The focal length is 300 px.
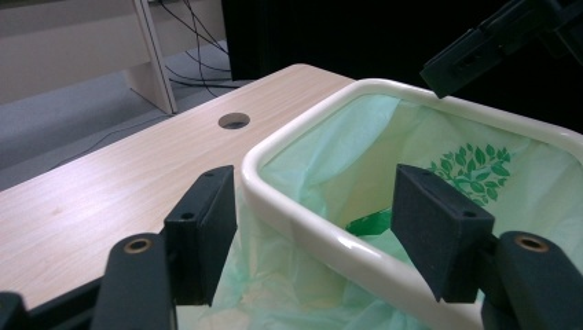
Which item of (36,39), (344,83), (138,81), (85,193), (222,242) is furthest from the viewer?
(138,81)

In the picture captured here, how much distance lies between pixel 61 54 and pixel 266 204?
1.588m

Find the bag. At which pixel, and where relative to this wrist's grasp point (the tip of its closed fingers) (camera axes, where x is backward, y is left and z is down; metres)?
(358, 158), offset (-0.090, -0.036, -0.012)

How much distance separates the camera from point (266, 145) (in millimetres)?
164

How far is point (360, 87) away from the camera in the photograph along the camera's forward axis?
0.226 m

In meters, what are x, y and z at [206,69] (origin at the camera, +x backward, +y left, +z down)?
(-2.112, 0.597, -0.683)

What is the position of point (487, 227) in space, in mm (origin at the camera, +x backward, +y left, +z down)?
(-68, -45, 14)

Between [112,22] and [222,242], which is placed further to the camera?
[112,22]

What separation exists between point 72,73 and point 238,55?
2.538 feet

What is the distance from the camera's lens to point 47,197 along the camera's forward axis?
0.345 m

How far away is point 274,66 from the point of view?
1562 mm

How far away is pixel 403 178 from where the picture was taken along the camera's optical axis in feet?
0.310

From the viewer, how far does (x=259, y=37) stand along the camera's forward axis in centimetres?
147.4

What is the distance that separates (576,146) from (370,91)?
0.125 metres

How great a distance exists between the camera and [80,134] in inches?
64.70

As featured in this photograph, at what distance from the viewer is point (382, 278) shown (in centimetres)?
10.2

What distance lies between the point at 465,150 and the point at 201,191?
19.7cm
